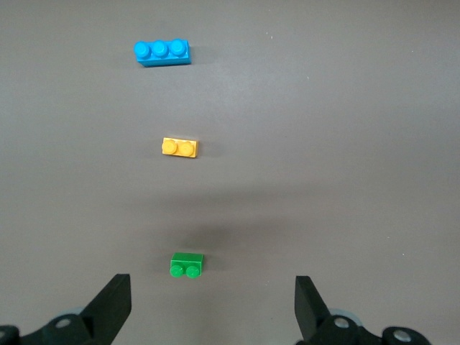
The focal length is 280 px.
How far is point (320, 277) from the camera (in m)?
0.614
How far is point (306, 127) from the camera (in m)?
0.557
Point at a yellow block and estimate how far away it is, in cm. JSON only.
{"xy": [173, 146], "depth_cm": 52.5}
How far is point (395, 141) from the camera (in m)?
0.563
